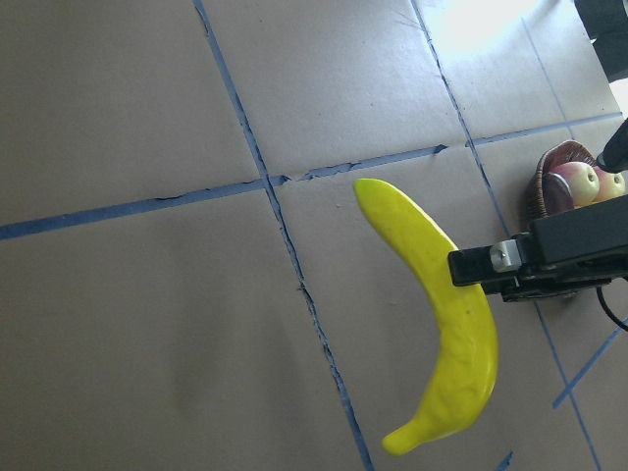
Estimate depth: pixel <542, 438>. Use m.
It's roughly 0.597 m from the lens.
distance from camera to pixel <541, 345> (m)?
Maybe 0.658 m.
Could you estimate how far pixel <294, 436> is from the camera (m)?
That's 0.391 m.
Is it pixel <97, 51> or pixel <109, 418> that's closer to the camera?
The closer one is pixel <109, 418>.
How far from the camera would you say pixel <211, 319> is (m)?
Its depth is about 0.378 m.
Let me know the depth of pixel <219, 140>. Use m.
That's 0.432 m.
